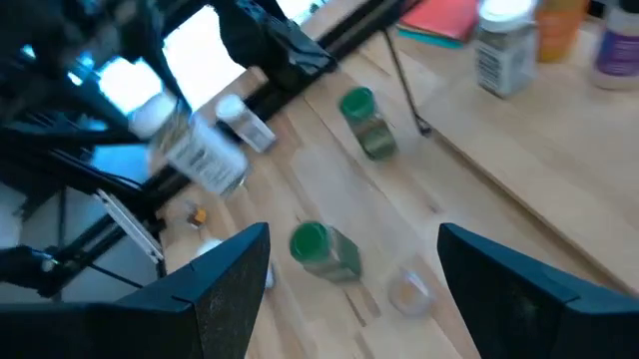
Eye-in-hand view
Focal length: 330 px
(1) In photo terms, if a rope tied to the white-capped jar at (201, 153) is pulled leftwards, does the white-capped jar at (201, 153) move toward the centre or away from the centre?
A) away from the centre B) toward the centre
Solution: A) away from the centre
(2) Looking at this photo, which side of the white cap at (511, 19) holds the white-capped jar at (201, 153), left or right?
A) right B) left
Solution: B) left
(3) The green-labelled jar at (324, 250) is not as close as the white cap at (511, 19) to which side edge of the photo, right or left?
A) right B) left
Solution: A) right
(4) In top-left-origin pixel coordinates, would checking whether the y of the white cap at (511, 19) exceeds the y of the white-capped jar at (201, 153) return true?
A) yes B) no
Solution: B) no
